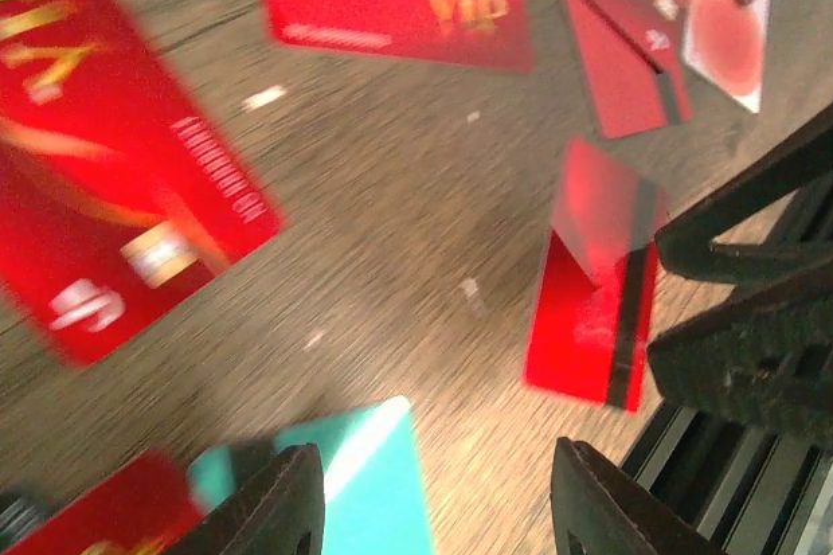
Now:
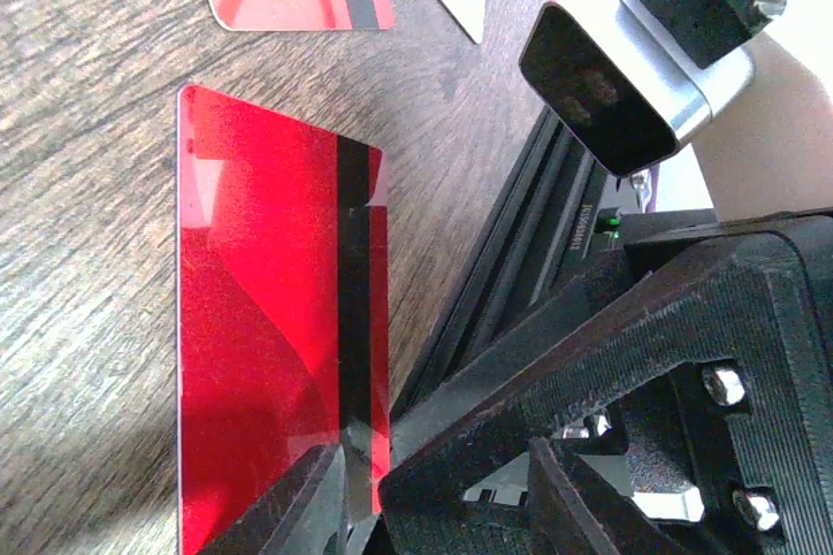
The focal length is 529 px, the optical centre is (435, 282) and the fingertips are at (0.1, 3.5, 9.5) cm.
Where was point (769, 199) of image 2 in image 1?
out of view
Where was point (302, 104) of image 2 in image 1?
[642, 169]
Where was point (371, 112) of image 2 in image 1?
[678, 170]
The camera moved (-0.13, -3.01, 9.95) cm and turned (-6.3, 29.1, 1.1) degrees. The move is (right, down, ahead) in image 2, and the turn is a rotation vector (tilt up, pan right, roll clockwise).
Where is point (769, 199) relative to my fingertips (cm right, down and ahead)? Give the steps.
Match in image 1: out of view, so can't triangulate
Depth by eye ≈ 11.4 cm
Right of the camera = (x - centre x) × depth / focal length = (769 - 435) × 11.4 / 529 = 7.2 cm
Down from the camera = (y - centre y) × depth / focal length = (199 - 282) × 11.4 / 529 = -1.8 cm
Offset = (right, down, depth) - fingertips = (7.2, -1.8, 11.4) - (0.1, 3.5, 9.5) = (7.1, -5.3, 1.9) cm
Would the fingertips close on that exact spot? no
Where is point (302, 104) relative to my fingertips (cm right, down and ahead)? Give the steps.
Match in image 1: (642, 169)
Lens distortion: small
Without the rotation = (642, 169) rotated by (6.3, -29.1, -1.1) degrees = (362, 113)
Disparity in x = 362 - 302 = 60 px
Pixels from centre = 362 - 435 = -73 px
Depth = (focal length × move right - pixels from centre × move ahead) / disparity = (529 × (-0.13) - (-73) × 9.95) / 60 = (-68.77 - (-726.35)) / 60 = 657.58 / 60 = 11.0 cm
Right of the camera = (x - centre x) × depth / focal length = (302 - 435) × 11.0 / 529 = -2.8 cm
Down from the camera = (y - centre y) × depth / focal length = (104 - 282) × 11.0 / 529 = -3.7 cm
Offset = (right, down, depth) - fingertips = (-2.8, -3.7, 11.0) - (0.1, 3.5, 9.5) = (-2.9, -7.2, 1.5) cm
Would the fingertips close on that exact spot? no
